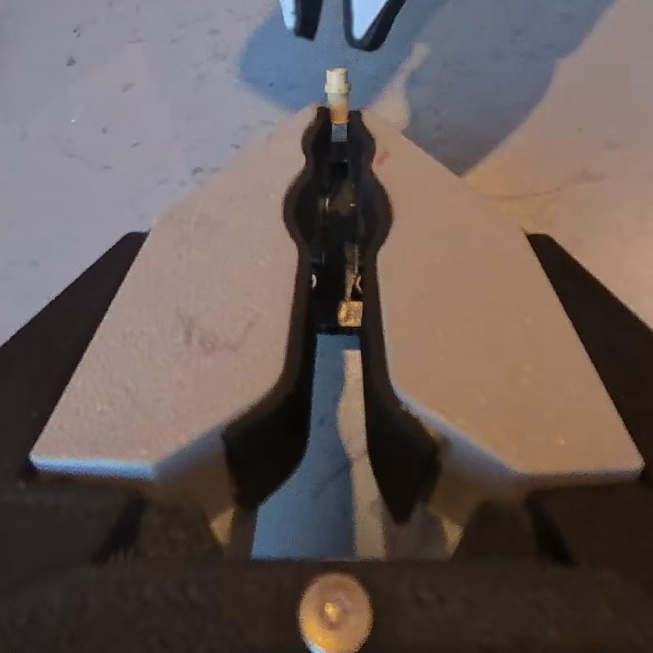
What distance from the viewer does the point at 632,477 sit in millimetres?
69

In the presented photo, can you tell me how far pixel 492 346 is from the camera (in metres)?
0.080

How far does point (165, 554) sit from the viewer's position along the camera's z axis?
0.064 m

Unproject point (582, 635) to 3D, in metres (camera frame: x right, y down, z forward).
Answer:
(0.020, 0.023, 0.055)

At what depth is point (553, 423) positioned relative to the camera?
0.238ft

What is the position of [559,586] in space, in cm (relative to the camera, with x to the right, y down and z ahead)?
(1.9, 2.0, 5.8)

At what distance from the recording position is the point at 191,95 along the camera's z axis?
19.7 cm

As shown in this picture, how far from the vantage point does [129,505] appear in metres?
0.068

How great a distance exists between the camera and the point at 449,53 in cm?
19.1

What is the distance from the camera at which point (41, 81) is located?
0.668 ft

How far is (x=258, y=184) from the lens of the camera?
103 mm

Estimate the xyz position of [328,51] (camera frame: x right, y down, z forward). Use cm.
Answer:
(0.1, -9.2, 19.5)
